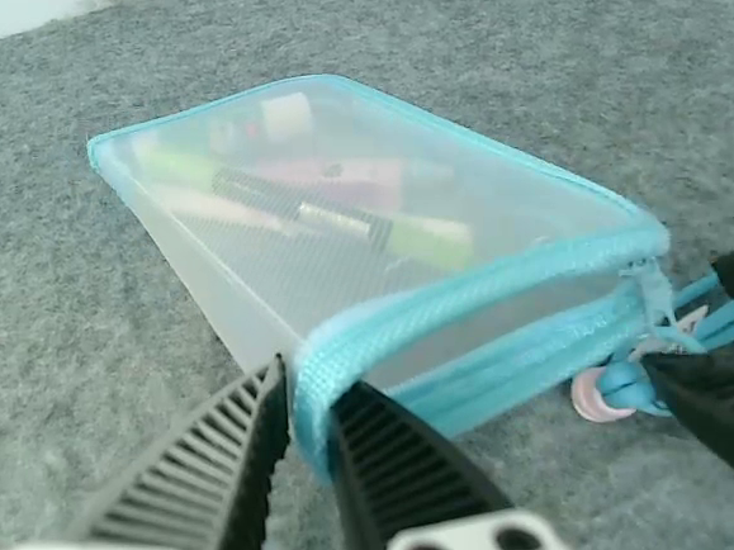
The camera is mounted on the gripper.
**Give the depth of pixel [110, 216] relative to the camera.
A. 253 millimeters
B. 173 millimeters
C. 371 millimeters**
A

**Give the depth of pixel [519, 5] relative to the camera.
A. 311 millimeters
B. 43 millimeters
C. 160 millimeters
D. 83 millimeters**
A

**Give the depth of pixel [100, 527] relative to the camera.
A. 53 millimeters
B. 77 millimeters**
B

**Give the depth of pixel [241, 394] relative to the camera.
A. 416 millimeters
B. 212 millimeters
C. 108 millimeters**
C

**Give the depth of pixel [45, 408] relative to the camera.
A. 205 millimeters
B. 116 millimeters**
A

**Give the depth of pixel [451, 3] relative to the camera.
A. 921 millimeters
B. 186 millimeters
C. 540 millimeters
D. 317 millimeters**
D

